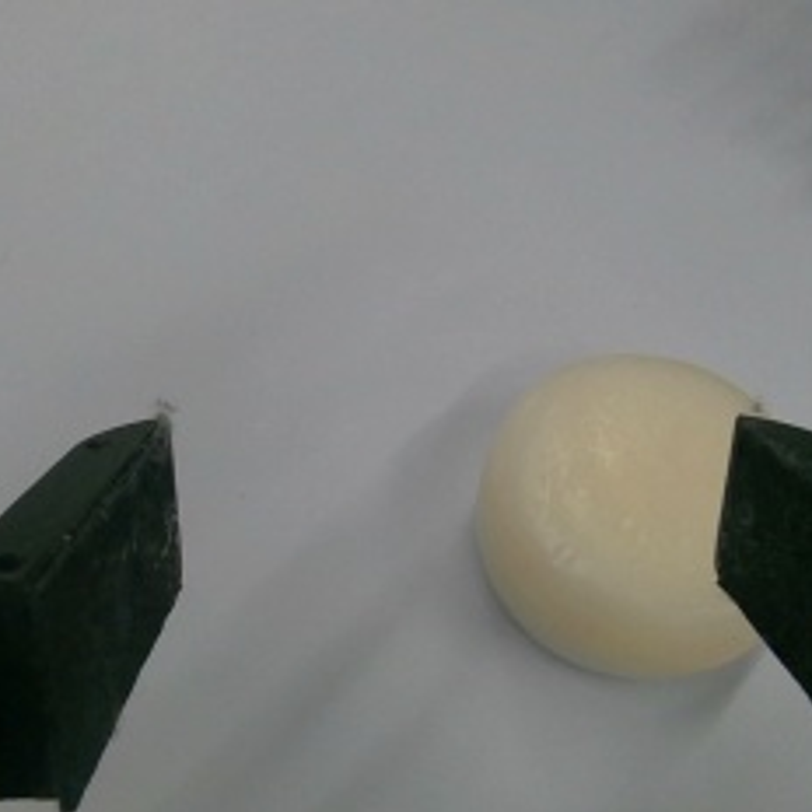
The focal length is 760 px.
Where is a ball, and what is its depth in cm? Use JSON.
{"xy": [614, 516], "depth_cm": 14.3}
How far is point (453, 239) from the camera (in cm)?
23.2
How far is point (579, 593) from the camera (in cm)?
13.9
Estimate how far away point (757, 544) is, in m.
0.09
